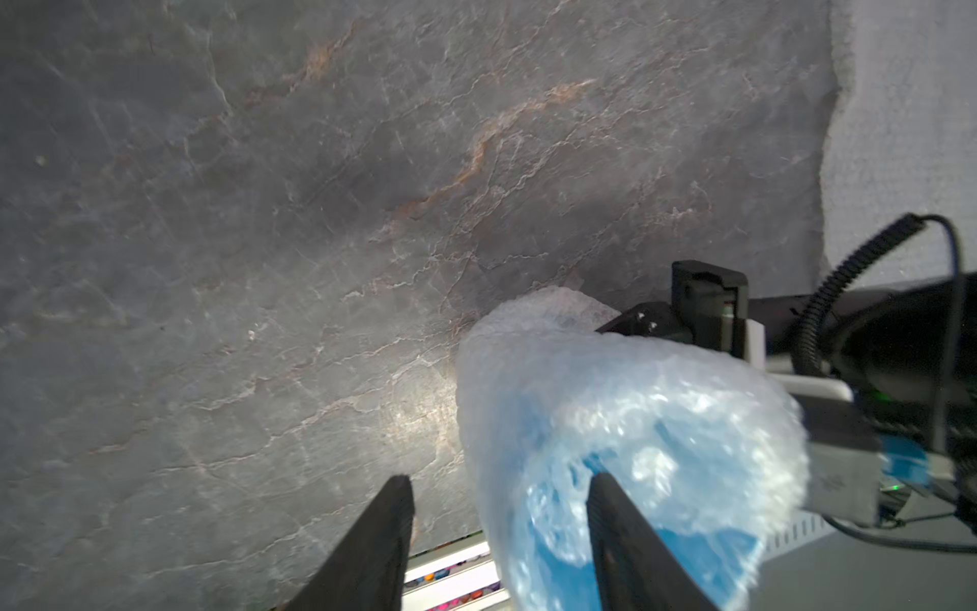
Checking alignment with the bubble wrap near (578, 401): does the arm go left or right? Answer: right
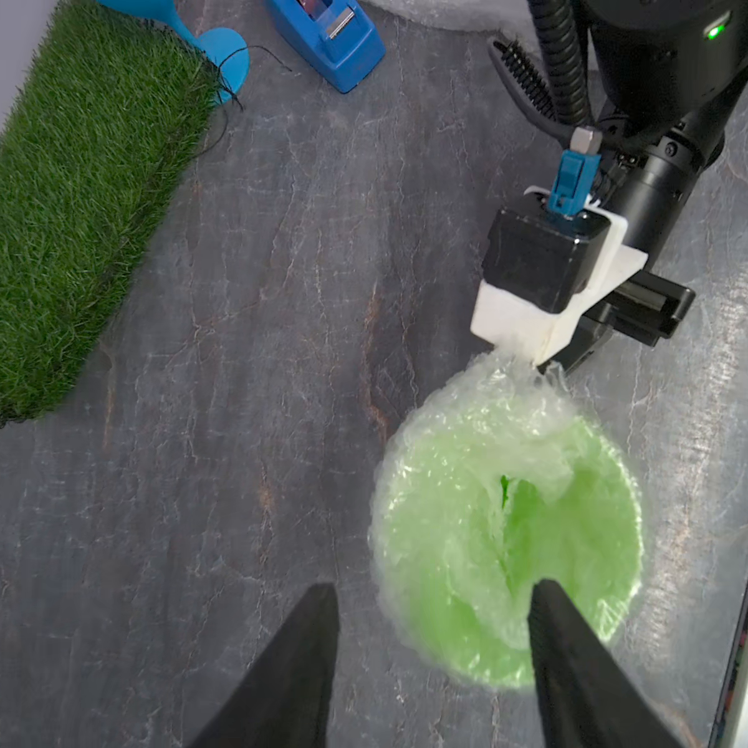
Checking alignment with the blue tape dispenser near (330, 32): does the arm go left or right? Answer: left
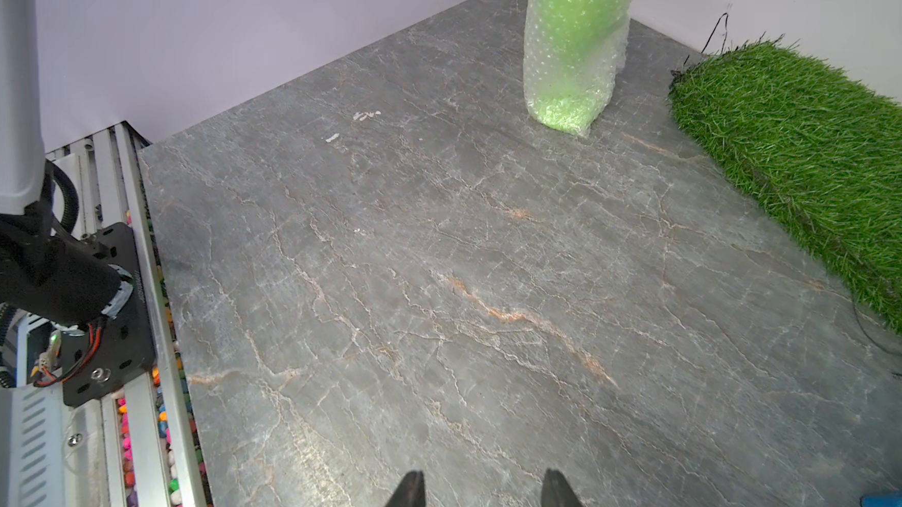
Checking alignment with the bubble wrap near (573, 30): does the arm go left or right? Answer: right
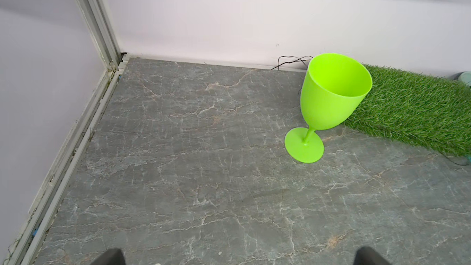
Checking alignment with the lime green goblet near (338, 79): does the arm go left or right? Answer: right
